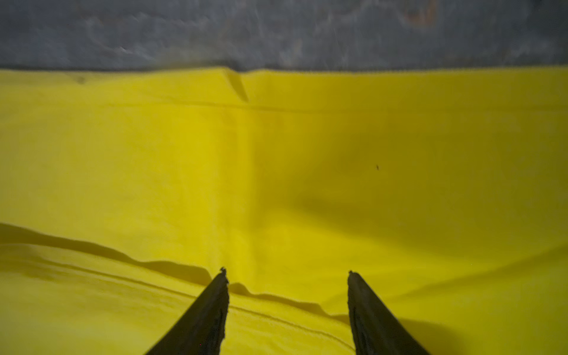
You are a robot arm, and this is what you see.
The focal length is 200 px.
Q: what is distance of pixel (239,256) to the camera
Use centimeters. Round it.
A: about 14 cm
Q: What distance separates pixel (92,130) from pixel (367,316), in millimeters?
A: about 207 mm
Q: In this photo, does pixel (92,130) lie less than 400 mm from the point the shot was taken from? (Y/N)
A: Y
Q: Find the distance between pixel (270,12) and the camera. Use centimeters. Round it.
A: about 12 cm
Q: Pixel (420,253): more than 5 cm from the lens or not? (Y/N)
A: Y
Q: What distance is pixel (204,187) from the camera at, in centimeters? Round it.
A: about 14 cm
